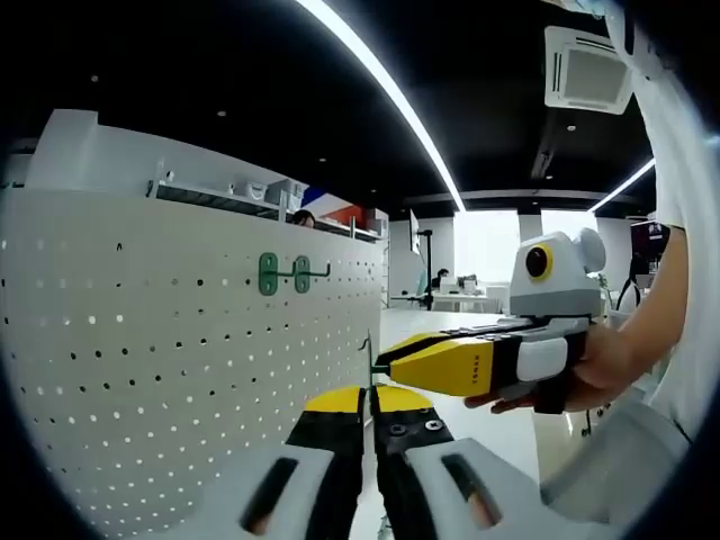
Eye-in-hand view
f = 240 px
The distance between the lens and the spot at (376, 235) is 4.36 m.
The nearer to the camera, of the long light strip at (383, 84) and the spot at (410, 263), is the long light strip at (383, 84).
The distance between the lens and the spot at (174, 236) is 0.15 m.
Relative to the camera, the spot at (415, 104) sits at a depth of 2.11 m.
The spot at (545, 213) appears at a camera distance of 4.22 m.
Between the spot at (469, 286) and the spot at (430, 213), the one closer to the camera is the spot at (469, 286).
